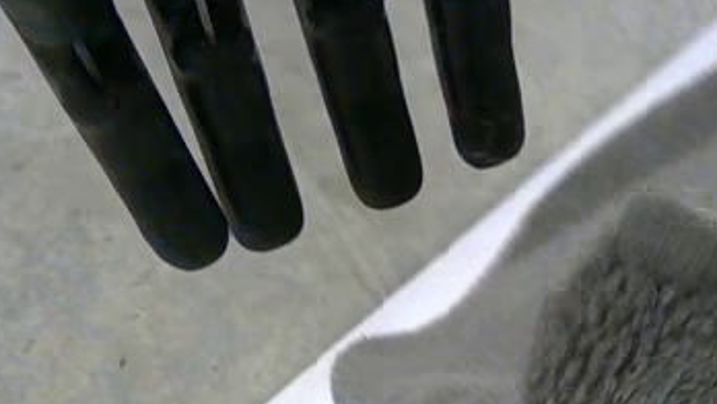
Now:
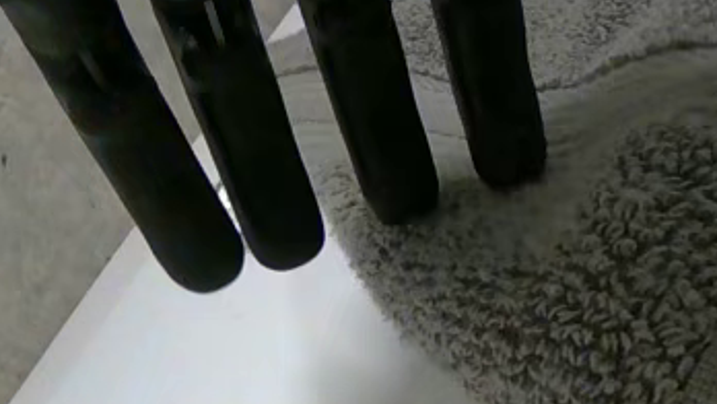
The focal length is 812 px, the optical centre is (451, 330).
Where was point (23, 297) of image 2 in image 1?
out of view
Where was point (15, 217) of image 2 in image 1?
out of view
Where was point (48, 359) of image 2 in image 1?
out of view
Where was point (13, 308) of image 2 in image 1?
out of view
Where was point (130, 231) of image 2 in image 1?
out of view
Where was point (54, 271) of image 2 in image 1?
out of view
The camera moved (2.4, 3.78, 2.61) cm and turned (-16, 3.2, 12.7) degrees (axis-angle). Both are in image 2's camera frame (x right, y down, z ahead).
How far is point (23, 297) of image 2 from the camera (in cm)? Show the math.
Match in image 1: out of view, so can't triangulate
Estimated depth ≈ 60.2 cm
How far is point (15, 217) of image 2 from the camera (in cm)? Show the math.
Match in image 1: out of view, so can't triangulate
Estimated depth ≈ 59.2 cm
